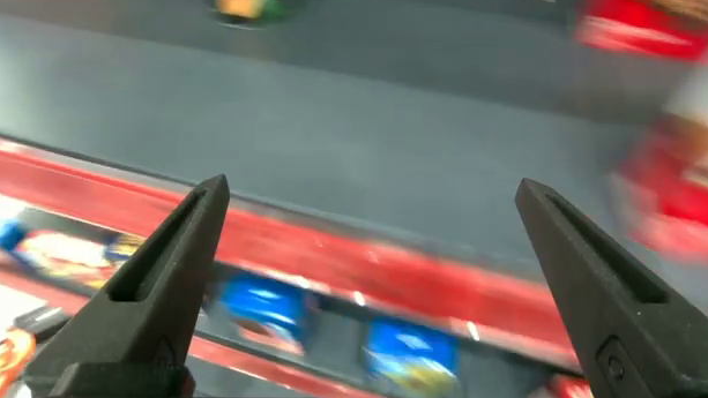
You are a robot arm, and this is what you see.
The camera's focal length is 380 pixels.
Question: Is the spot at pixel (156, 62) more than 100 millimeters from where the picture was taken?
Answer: yep

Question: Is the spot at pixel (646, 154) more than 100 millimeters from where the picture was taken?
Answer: yep

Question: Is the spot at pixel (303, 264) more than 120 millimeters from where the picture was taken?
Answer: yep

